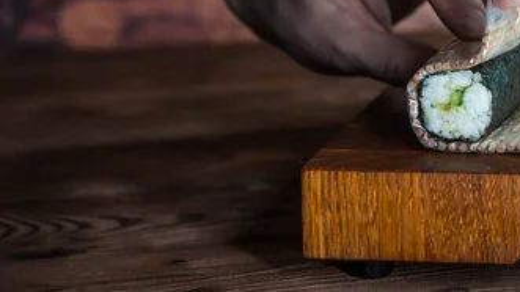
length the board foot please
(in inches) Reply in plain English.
1.1in.
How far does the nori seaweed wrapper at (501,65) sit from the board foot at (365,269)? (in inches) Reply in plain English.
Somewhere around 4.8in.
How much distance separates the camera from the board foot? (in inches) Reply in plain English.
32.5in.
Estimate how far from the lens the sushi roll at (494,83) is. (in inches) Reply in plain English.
Depth: 33.7in.
